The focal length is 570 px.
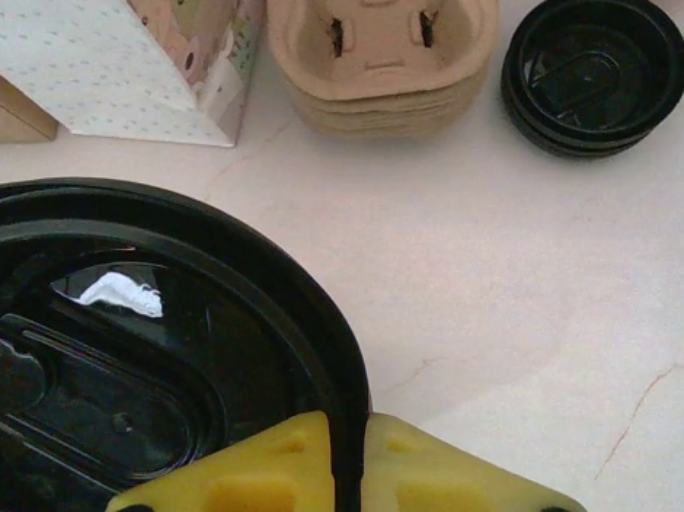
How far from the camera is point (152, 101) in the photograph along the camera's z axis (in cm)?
30.6

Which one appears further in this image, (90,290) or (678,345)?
(678,345)

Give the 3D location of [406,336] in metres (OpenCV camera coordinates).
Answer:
(0.036, 0.045, 0.321)

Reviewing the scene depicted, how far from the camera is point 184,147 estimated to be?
0.361 meters

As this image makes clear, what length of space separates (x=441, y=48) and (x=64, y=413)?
0.819 ft

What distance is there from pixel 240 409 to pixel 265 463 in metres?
0.039

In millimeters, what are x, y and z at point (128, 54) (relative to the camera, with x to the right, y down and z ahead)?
(-96, -91, 255)

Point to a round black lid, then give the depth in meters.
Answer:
(95, 373), 0.108 meters

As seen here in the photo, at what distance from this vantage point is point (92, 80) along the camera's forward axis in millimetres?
295

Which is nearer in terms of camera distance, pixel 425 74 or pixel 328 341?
pixel 328 341

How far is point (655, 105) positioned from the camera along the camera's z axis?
0.947 feet

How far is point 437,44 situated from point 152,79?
14.5cm

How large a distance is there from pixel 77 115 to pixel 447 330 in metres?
0.254

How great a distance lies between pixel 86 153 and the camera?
36.8 cm

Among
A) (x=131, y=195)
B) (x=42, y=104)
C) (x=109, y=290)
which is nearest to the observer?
(x=131, y=195)

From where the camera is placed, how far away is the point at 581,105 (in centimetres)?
30.7

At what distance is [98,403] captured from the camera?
4.30 inches

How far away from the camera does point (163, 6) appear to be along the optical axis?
233 mm

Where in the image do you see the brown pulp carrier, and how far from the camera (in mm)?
(379, 16), 303 mm
